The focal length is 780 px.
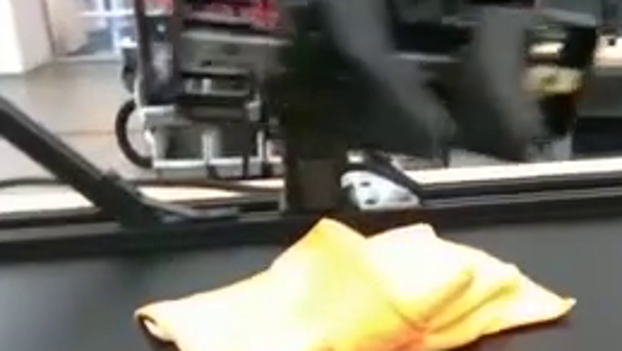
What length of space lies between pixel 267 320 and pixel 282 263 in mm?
63

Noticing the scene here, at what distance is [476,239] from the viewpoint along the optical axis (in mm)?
610

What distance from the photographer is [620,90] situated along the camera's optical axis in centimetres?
275.8

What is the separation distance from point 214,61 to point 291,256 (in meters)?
0.221

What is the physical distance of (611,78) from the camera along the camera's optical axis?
2763mm

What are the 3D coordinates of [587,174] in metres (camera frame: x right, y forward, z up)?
(0.258, 0.703, 0.002)

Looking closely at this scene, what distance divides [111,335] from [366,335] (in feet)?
0.586

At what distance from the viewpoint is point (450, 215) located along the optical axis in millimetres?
636

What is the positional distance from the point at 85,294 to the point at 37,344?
0.241ft

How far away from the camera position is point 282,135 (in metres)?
0.318

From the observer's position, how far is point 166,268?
1.961ft

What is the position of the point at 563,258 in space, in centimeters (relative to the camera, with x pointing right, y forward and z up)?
(18.8, 55.9, -6.1)

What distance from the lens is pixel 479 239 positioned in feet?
2.001

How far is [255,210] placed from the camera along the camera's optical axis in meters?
0.663

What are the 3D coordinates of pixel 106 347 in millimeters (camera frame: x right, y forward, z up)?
(-121, 482, -105)

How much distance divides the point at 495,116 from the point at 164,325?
0.912 ft

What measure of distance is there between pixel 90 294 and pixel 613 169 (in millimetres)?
479

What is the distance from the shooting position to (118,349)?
18.79 inches
